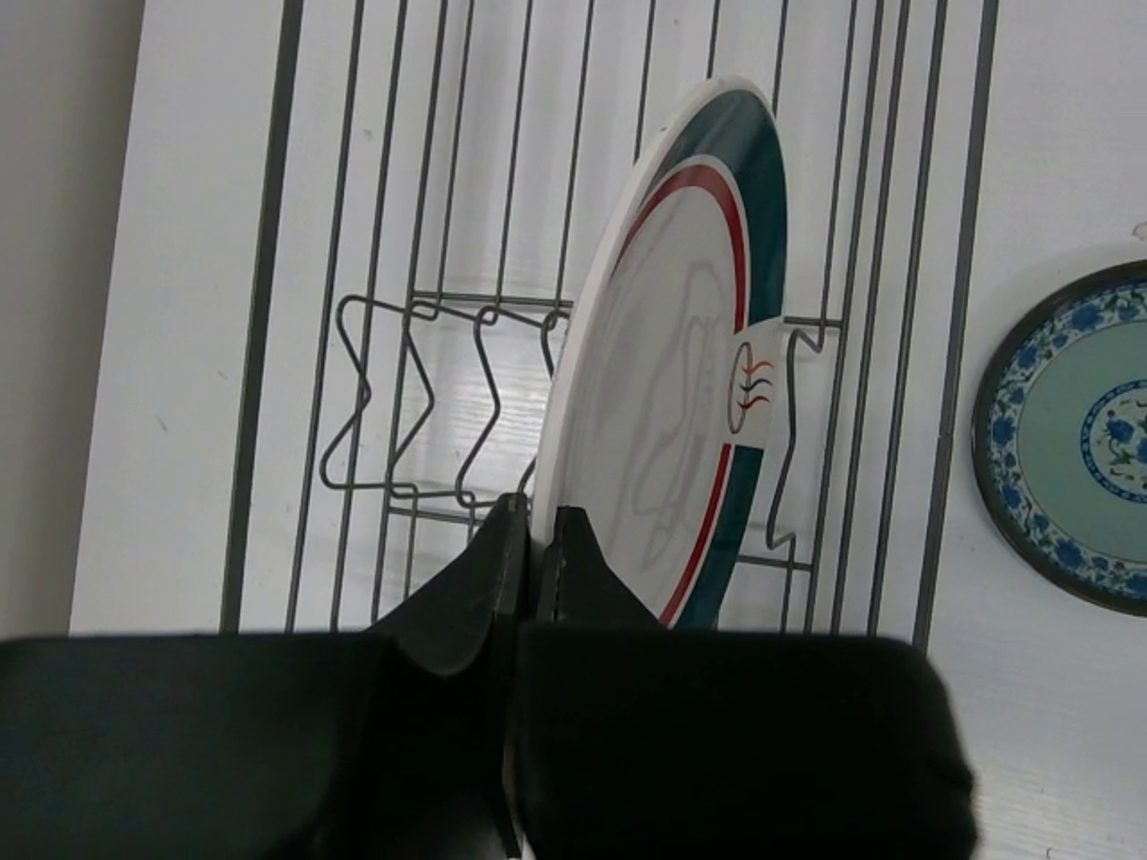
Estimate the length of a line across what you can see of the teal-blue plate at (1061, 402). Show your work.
True span ≈ 12.6 cm
Edges: (1060, 291), (1060, 584)
Span in the image = 584 - 291 = 293 px
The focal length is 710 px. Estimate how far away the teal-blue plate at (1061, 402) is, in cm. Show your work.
Depth = focal length · true span / span in the image = 710 · 12.6 / 293 = 30.5 cm
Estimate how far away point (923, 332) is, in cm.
32.5
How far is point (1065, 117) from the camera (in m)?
0.31
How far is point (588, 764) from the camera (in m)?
0.03
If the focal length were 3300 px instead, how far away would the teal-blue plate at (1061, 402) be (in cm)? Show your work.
Depth = focal length · true span / span in the image = 3300 · 12.6 / 293 = 141.9 cm
